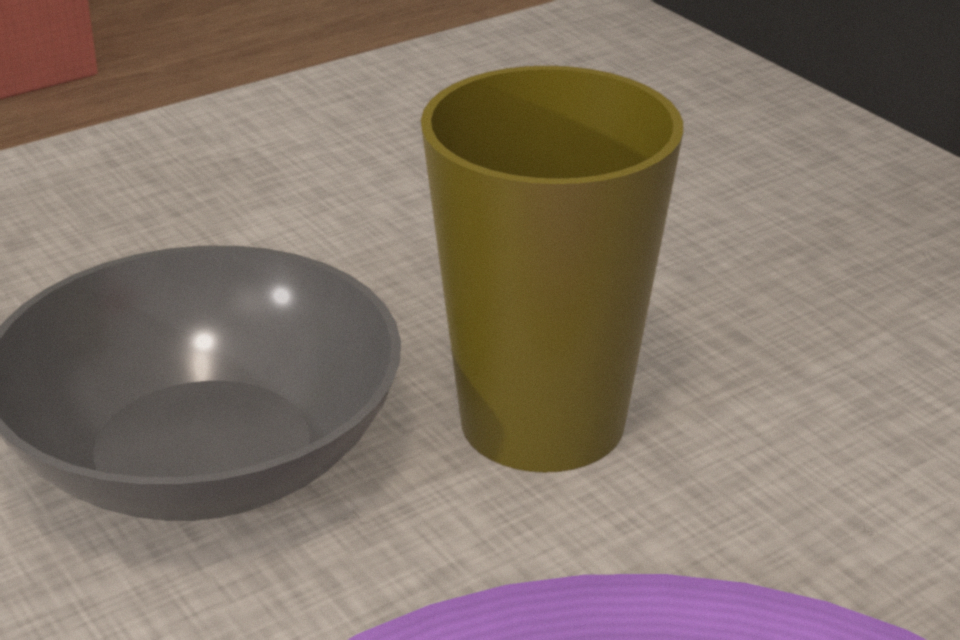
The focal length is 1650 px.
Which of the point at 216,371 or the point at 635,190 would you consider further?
the point at 216,371

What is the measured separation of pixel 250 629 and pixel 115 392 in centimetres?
11.5

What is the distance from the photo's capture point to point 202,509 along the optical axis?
46.1 cm

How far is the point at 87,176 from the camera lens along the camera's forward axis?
2.205 ft

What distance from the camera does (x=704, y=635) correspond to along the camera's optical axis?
0.435 m

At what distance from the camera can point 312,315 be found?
1.783 feet

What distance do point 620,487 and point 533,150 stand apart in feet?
0.354

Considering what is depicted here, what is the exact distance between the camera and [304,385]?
0.537 meters

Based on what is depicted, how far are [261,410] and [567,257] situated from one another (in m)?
0.128

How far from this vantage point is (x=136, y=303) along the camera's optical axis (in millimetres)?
546

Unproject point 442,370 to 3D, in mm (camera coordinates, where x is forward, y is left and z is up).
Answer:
(559, 13, -17)

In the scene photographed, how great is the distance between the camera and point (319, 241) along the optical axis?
0.630m

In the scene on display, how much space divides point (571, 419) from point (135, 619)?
140 mm

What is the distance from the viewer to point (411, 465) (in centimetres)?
51.6

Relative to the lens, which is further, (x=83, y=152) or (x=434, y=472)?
(x=83, y=152)

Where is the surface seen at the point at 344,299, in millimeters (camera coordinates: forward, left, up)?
(535, 44, 7)

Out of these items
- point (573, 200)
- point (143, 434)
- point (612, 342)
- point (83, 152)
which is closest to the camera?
point (573, 200)
